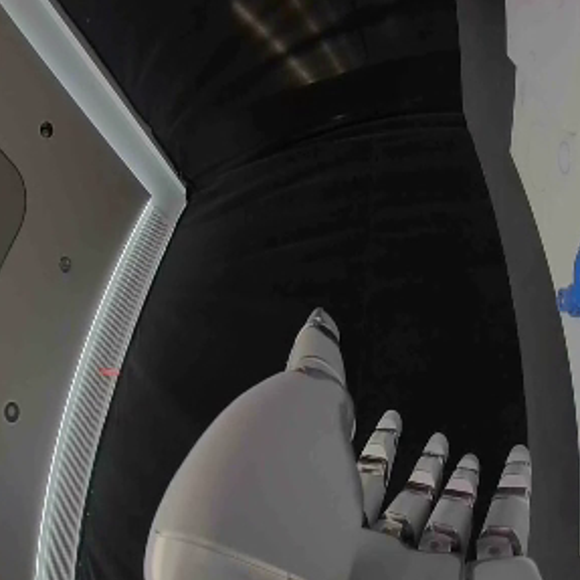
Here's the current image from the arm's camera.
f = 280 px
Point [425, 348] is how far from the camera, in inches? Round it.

around 23 in

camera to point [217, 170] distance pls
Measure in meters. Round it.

around 1.92 m

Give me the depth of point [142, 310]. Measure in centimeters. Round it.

around 153 cm

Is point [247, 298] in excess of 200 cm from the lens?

no

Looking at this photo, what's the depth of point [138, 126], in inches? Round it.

around 68 in

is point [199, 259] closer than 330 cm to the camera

yes

